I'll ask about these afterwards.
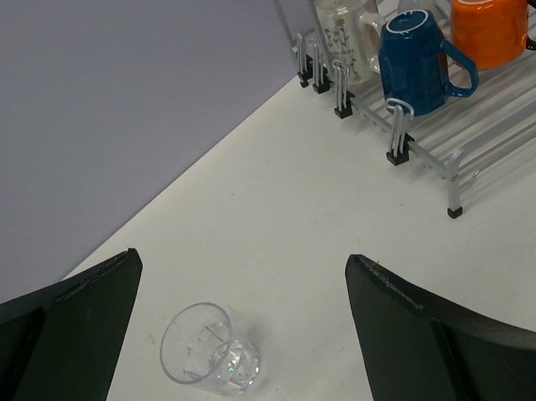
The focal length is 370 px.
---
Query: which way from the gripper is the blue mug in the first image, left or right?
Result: right
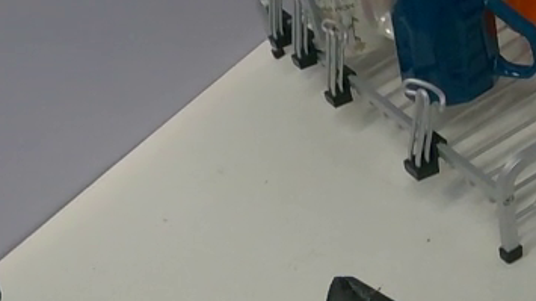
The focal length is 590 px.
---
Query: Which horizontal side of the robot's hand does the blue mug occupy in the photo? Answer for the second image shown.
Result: right
